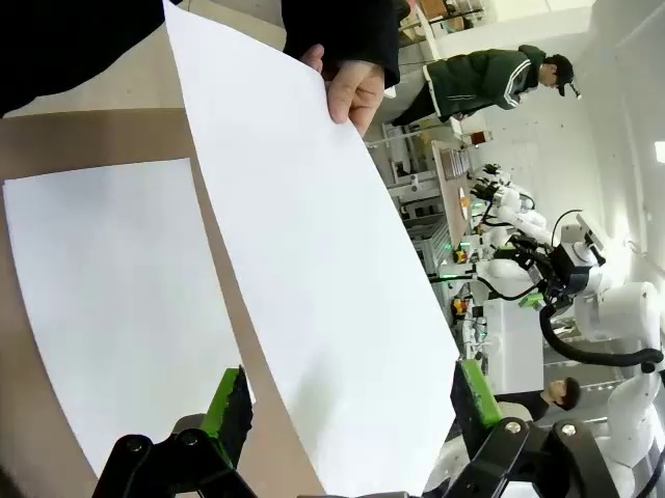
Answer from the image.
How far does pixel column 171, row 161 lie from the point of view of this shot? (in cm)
Along the camera's viewing axis, pixel column 171, row 161 is 36.5 cm out.
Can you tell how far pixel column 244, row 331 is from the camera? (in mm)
Seen from the camera, pixel column 244, row 331 lies at a depth of 433 mm.
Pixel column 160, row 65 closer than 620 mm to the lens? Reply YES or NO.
NO
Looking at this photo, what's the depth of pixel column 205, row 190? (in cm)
Measured from the camera, pixel column 205, row 190 is 40.5 cm away.
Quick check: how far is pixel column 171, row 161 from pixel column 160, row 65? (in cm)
The distance separating pixel column 171, row 161 and pixel column 160, row 65 is roughly 140.1 cm.
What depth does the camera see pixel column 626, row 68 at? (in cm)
The estimated depth of pixel column 626, row 68 from the camera is 248.5 cm.
